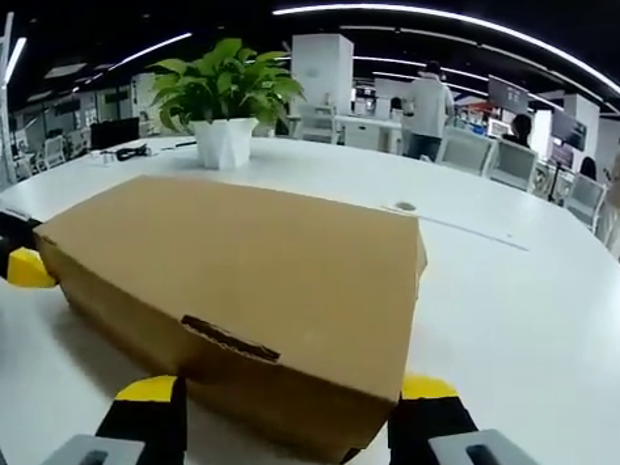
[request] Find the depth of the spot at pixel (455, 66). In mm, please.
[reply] Approx. 4703 millimetres.
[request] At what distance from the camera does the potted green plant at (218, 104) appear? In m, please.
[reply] Approx. 0.561 metres.
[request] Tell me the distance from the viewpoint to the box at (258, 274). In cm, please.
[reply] Approx. 11.5 centimetres.
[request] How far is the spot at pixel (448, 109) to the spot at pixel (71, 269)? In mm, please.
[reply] Approx. 2904 millimetres.
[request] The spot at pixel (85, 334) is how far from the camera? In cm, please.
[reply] Approx. 17.2 centimetres.
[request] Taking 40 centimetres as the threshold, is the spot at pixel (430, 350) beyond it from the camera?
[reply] No.
